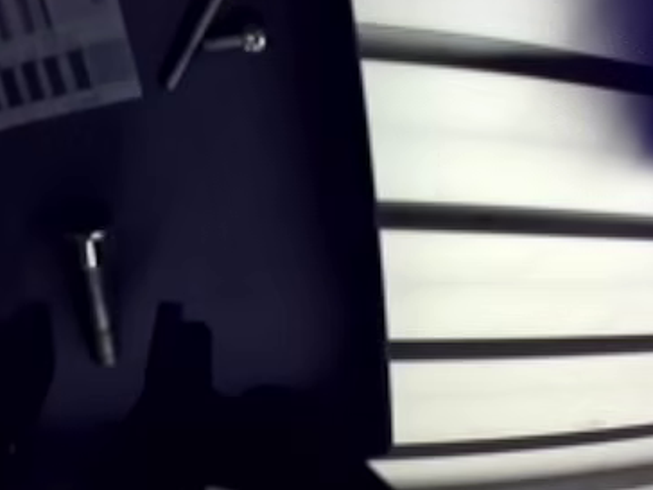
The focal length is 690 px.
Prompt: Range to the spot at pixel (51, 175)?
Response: I'd estimate 169 mm.

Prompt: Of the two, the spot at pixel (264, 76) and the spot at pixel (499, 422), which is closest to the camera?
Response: That's the spot at pixel (264, 76).

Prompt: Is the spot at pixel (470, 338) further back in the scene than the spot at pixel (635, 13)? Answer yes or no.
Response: yes

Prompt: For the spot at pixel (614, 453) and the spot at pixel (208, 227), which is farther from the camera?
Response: The spot at pixel (614, 453), I'd say.

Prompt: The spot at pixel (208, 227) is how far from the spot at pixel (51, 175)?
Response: It comes to 45 mm.

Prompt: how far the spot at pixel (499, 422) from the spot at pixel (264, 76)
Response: Around 163 mm.

